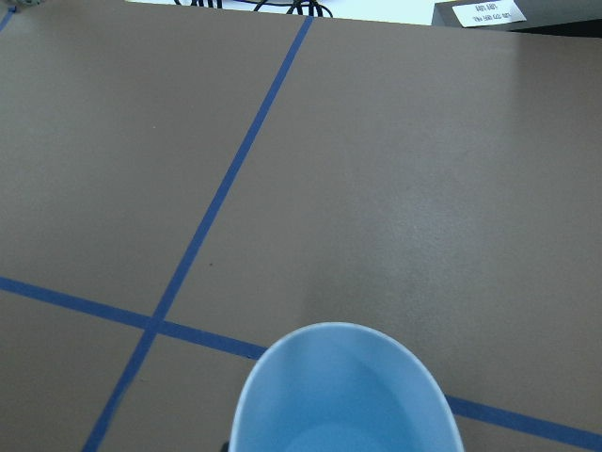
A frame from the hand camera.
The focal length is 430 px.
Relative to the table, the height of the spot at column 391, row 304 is 0.0 inches.
